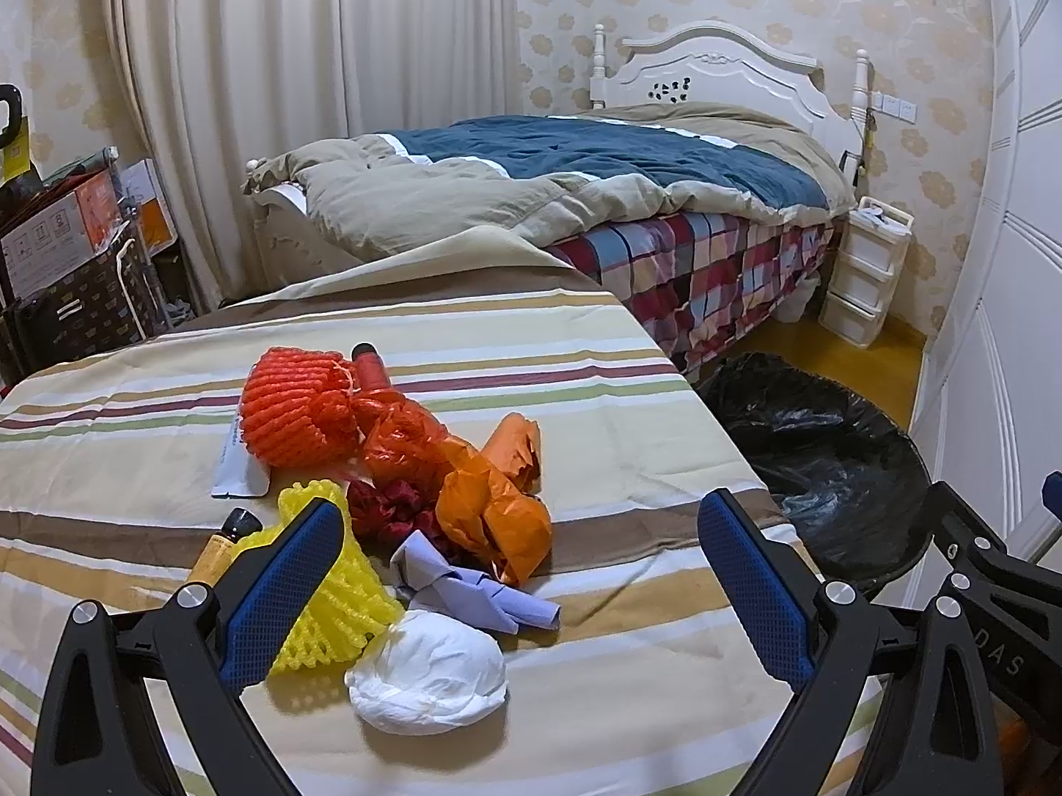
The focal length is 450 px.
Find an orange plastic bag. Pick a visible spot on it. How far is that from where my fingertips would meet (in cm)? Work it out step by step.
Where the fingertips would meet: at (513, 491), depth: about 13.1 cm
Orange plastic bag: at (481, 509), depth: about 18.2 cm
Ahead = object depth - fingertip depth = 18.2 - 13.1 = 5.1 cm
Right of the fingertips: about -1.3 cm
Down from the fingertips: about 2.1 cm
Distance = sqrt(ahead^2 + right^2 + down^2) = sqrt(5.1^2 + (-1.3)^2 + 2.1^2) = 5.7 cm
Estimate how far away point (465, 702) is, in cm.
12.1
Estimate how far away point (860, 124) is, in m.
1.275
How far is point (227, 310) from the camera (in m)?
0.409
